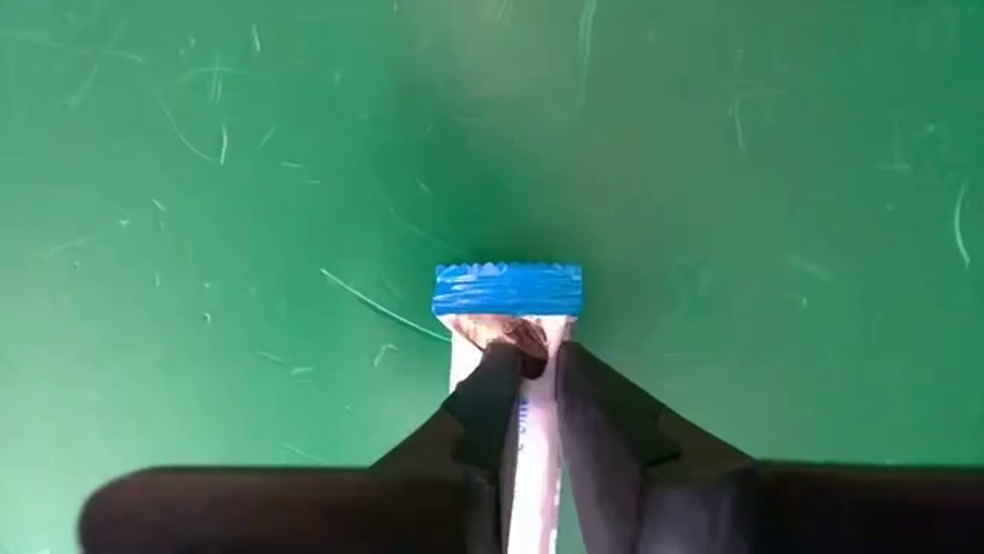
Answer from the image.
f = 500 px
Lengthwise, the white-and-blue bar seen at (508, 293) comes in at around three centimetres.
The real width of the white-and-blue bar seen at (508, 293) is roughly one centimetre.
The white-and-blue bar seen at (508, 293) appears at a camera distance of eleven centimetres.
